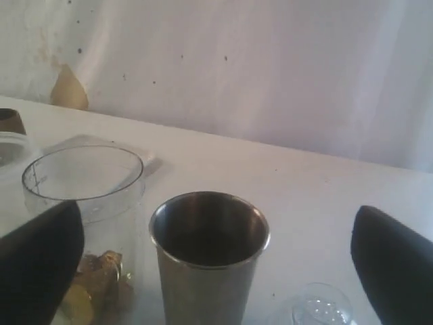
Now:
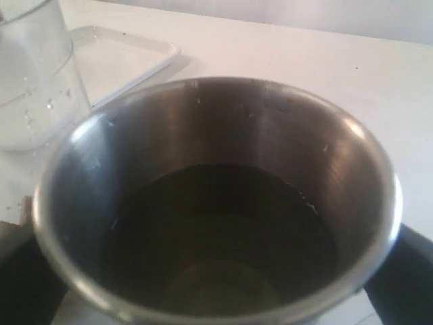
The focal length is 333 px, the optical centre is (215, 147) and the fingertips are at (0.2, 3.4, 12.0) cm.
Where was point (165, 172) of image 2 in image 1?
[188, 230]
